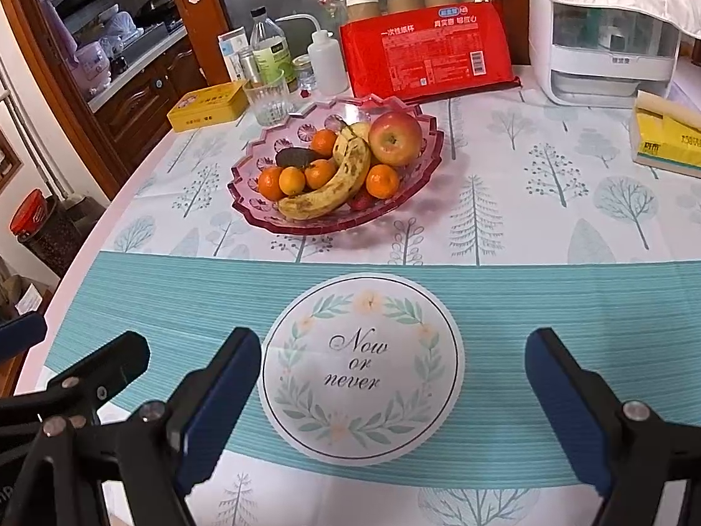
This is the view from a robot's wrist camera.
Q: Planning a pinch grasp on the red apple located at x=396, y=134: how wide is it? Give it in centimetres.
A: 6.4 centimetres
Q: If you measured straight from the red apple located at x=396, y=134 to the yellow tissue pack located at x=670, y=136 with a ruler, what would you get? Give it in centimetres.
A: 38.7 centimetres
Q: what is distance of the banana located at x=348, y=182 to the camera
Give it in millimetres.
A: 434 millimetres
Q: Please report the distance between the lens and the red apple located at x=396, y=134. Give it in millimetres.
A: 442 millimetres
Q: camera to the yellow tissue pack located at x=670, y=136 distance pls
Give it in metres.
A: 0.422 metres
